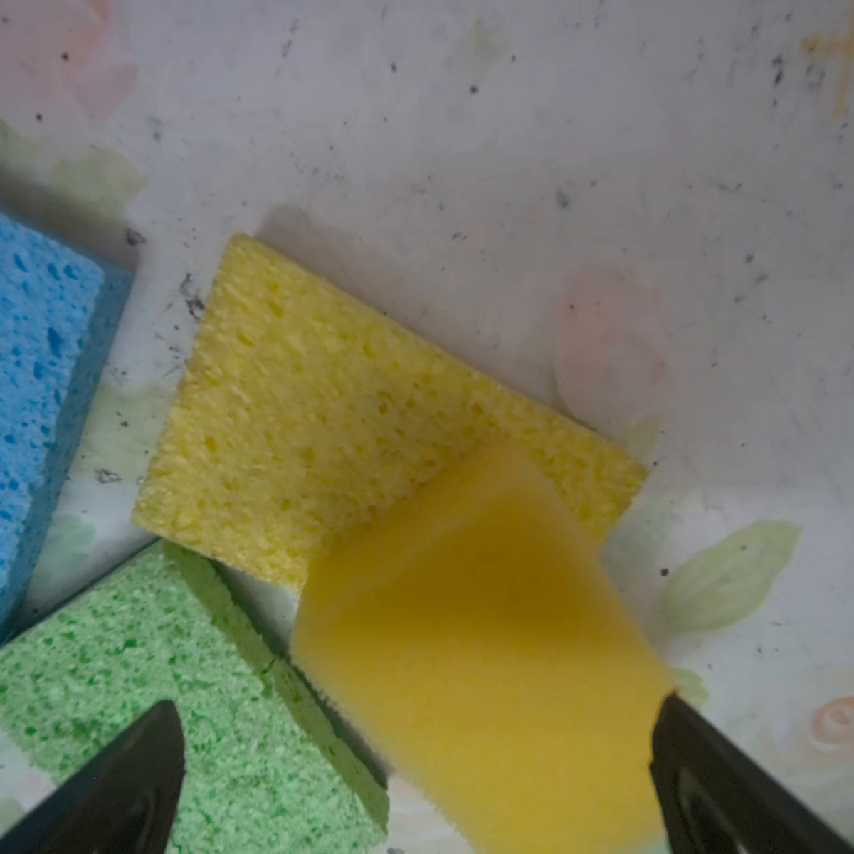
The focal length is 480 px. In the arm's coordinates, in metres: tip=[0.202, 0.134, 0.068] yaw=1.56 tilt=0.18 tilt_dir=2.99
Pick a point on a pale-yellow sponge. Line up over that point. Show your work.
Pale-yellow sponge: at (338, 413)
Spot straight below the gripper: (409, 661)
Error right in the image ≈ -0.018 m
Error up in the image ≈ 0.049 m
Image right, in the arm's axes = (cos(yaw), sin(yaw)) = (cos(1.56), sin(1.56)) = (0.011, 1.000)
Image up, in the arm's axes = (-sin(yaw), cos(yaw)) = (-1.000, 0.011)
Move = error right × image right + error up × image up = -0.018 × (0.011, 1.000) + 0.049 × (-1.000, 0.011) = (-0.049, -0.017) m
Goal = tip + move = (0.202, 0.134) + (-0.049, -0.017) = (0.153, 0.117) m
Length of the move = √((-0.049)² + (-0.017)²) = 0.052 m
Lined up before the move (within 0.02 m)? 0.052 ≥ 0.02, so no
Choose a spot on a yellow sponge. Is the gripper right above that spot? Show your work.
Yellow sponge: at (478, 650)
Spot straight below the gripper: (409, 661)
Error right in the image ≈ 0.016 m
Error up in the image ≈ 0.002 m
Image right, in the arm's axes = (cos(yaw), sin(yaw)) = (cos(1.56), sin(1.56)) = (0.011, 1.000)
Image up, in the arm's axes = (-sin(yaw), cos(yaw)) = (-1.000, 0.011)
Move = error right × image right + error up × image up = 0.016 × (0.011, 1.000) + 0.002 × (-1.000, 0.011) = (-0.002, 0.016) m
Goal = tip + move = (0.202, 0.134) + (-0.002, 0.016) = (0.200, 0.150) m
Length of the move = √((-0.002)² + 0.016²) = 0.016 m
Lined up (within 0.02 m)? 0.016 < 0.02, so yes
